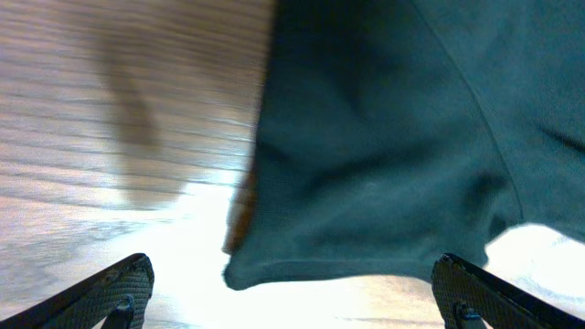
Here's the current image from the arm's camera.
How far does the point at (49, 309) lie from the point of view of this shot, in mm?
61 mm
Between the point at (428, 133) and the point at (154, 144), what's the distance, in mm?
135 mm
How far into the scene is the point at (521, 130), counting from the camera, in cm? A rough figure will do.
17 cm
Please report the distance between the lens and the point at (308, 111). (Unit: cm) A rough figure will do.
14 cm
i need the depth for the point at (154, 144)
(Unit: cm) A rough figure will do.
13 cm
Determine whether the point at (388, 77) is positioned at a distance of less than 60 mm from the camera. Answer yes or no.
no
